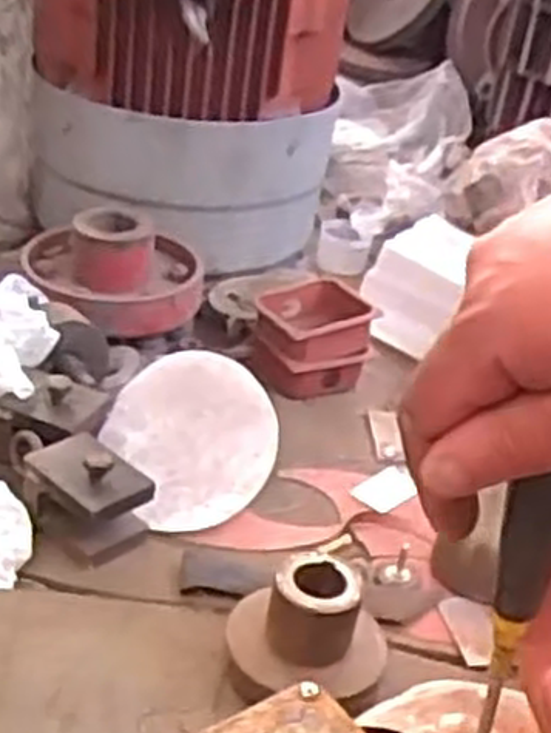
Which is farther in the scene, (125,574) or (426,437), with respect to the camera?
(125,574)

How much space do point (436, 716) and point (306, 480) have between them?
0.49 meters

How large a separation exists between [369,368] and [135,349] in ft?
0.81

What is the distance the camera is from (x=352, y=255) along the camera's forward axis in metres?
1.47

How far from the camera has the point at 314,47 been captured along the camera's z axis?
4.138ft

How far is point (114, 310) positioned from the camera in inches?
44.73

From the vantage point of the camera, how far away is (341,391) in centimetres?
118.5

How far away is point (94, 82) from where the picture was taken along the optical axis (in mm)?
1257

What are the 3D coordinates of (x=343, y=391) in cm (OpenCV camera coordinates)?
(7.0, 2.8, 118.5)

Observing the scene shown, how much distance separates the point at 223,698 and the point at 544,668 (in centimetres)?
42.7

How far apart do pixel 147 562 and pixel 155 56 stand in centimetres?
57.5

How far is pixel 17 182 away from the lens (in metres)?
1.44

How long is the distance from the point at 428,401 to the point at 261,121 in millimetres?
983

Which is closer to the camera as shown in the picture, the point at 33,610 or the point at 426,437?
the point at 426,437

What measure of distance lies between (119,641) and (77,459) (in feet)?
0.51

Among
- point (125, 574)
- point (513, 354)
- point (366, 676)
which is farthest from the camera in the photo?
point (125, 574)

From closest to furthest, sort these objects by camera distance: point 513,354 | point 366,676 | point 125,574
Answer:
point 513,354 < point 366,676 < point 125,574

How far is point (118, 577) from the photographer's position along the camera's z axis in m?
0.88

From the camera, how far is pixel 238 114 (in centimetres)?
126.9

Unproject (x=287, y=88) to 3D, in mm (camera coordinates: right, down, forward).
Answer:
(11, -297, 1276)

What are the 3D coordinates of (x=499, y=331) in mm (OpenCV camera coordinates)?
(63, -9, 326)

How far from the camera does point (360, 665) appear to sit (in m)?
0.78

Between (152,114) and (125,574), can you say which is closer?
(125,574)
